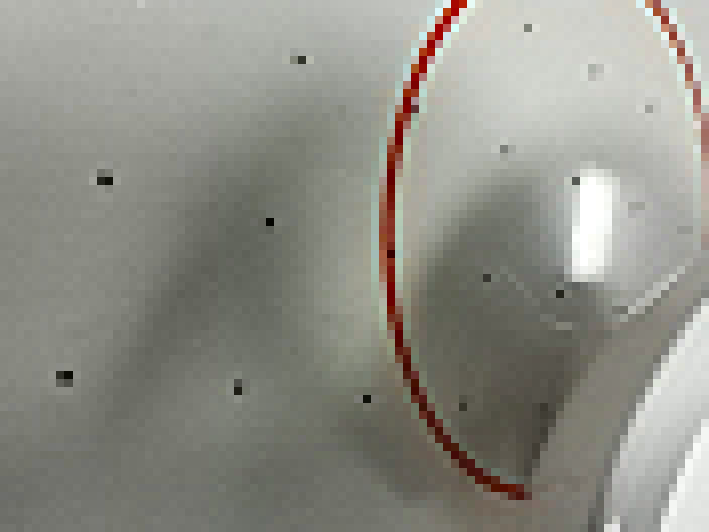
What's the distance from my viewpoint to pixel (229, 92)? Approximately 129 mm
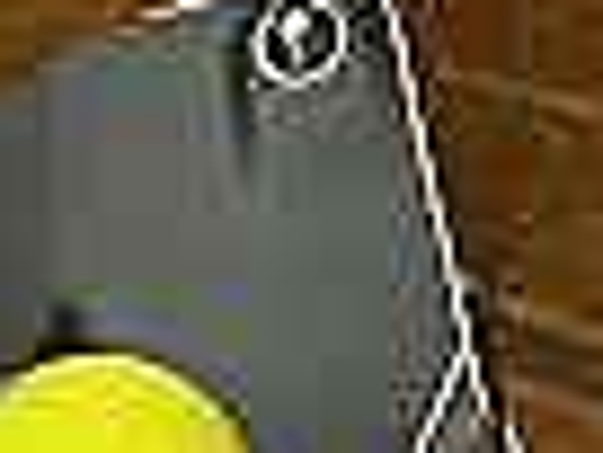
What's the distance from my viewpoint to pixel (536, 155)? Approximately 742 mm
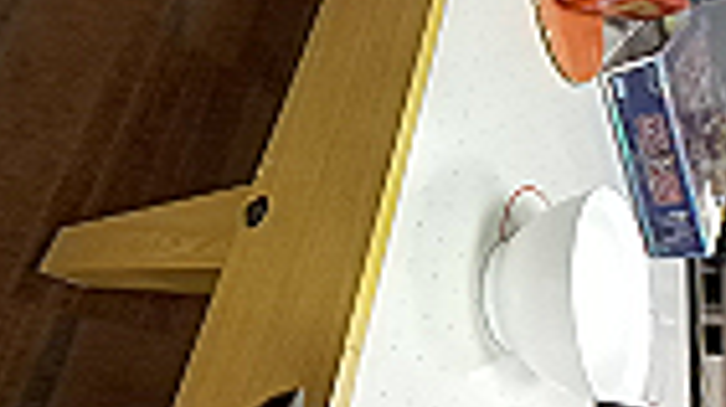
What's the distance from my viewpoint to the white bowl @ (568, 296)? Approximately 261 mm
